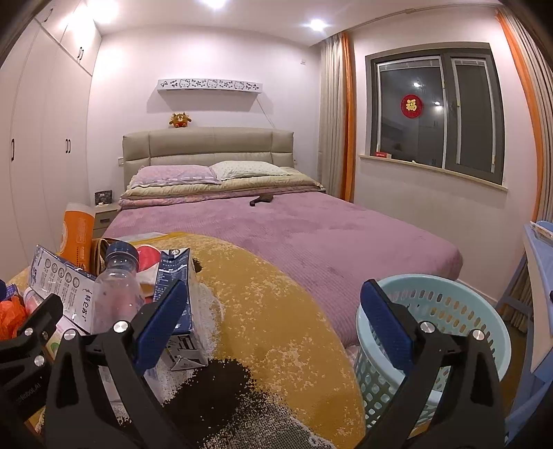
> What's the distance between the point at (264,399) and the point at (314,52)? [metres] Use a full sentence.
The actual distance between the point at (264,399) and the point at (314,52) is close to 3.428 metres.
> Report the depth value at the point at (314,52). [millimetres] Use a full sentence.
The point at (314,52) lies at roughly 2281 millimetres from the camera.
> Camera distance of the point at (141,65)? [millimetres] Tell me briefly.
The depth of the point at (141,65) is 1466 millimetres.
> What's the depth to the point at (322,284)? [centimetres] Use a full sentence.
The camera is separated from the point at (322,284) by 59.8 centimetres.
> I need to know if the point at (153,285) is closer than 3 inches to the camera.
No.
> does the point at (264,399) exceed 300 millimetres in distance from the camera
No.
